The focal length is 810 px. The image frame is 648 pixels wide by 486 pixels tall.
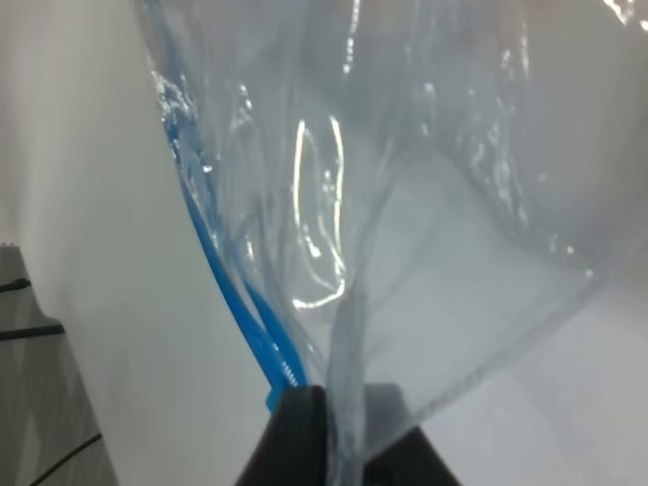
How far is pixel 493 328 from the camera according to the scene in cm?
18.3

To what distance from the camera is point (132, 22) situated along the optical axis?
0.38m

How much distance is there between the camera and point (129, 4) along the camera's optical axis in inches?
15.15

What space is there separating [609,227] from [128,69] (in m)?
0.29

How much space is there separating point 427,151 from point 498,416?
67 millimetres

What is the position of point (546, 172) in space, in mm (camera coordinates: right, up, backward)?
(46, 15, -170)

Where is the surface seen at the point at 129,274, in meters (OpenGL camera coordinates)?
(-0.093, -0.015, -0.386)

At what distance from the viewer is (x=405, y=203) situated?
0.21 meters

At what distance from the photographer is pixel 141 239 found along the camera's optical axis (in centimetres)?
37.3

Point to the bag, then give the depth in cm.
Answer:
(423, 183), 20.4 cm

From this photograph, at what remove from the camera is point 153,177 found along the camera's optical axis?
14.12 inches

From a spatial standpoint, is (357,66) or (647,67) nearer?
(647,67)

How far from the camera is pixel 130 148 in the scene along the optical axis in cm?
38.3

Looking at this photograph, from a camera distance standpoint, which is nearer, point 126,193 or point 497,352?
point 497,352

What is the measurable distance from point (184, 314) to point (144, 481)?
9.2 centimetres

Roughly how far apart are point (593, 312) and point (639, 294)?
0.01m

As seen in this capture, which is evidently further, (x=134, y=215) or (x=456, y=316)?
(x=134, y=215)

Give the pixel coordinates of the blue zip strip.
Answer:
(219,275)

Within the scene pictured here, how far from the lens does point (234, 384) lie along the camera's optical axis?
0.29m
